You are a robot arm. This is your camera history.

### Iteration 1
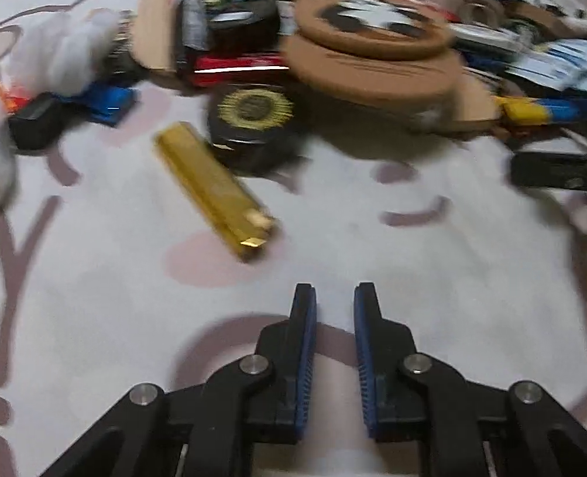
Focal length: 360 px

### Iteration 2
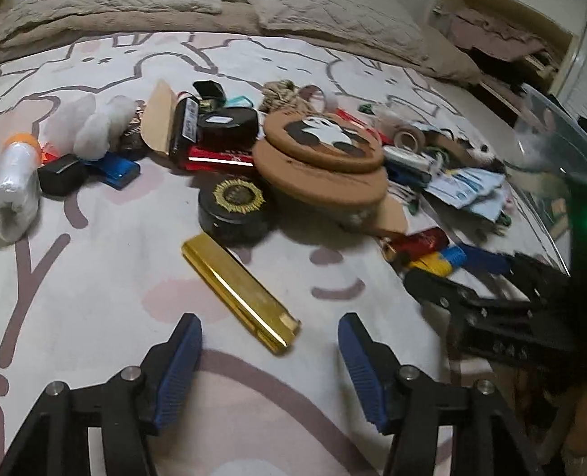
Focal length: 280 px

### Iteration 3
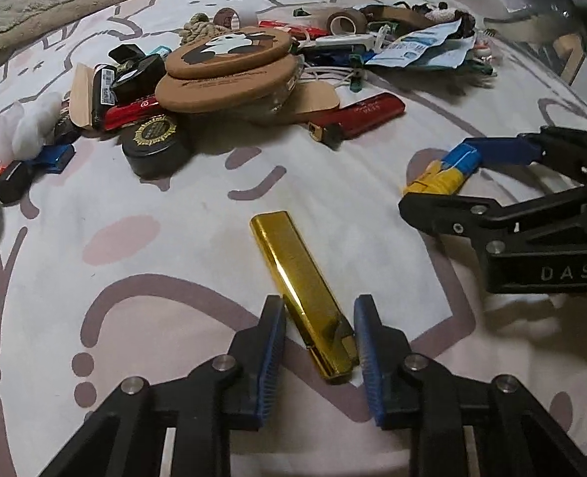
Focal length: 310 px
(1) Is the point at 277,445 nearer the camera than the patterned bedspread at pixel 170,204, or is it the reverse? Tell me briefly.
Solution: Should be the point at 277,445.
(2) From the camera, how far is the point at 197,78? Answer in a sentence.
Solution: It's about 17.1 cm away.
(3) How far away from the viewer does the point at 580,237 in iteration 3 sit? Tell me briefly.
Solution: Approximately 7.6 cm.
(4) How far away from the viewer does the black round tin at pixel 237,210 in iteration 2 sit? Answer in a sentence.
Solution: The camera is 15.9 cm from the black round tin at pixel 237,210 in iteration 2.
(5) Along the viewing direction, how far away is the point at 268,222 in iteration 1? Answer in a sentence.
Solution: The depth is 14.4 cm.
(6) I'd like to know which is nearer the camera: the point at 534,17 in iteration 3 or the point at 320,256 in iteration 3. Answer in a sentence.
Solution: The point at 320,256 in iteration 3 is nearer the lens.
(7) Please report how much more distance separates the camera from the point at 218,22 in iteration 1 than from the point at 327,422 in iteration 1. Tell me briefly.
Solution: Roughly 6.8 cm farther from the camera.
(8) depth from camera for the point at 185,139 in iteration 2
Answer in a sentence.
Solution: That's 19.0 cm.
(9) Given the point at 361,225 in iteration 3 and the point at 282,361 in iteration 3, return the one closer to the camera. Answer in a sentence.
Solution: It looks like the point at 282,361 in iteration 3 is nearer.
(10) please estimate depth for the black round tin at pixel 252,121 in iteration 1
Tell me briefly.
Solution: Approximately 15.5 cm.
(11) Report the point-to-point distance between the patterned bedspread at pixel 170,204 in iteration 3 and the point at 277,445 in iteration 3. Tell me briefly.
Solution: Approximately 13.0 cm.
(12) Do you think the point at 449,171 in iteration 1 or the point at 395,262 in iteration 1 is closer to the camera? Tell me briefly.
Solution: The point at 395,262 in iteration 1, I think.
